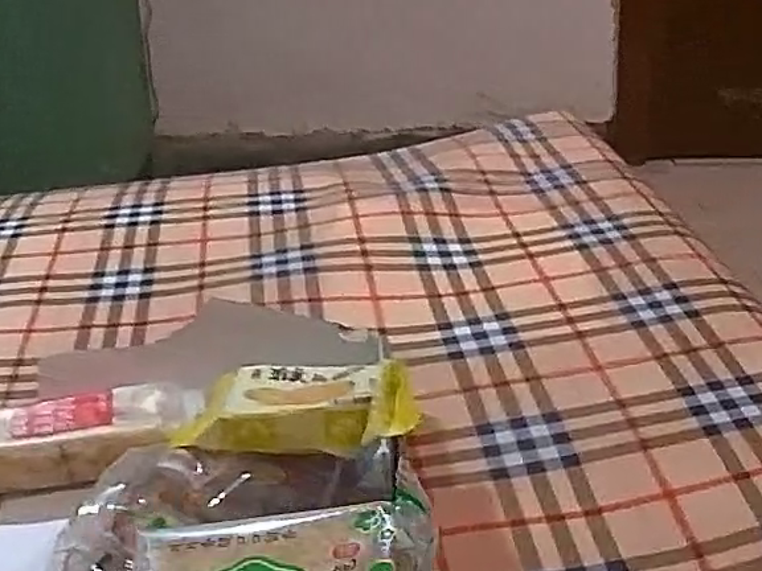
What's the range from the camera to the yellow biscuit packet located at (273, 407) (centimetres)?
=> 35.5 cm
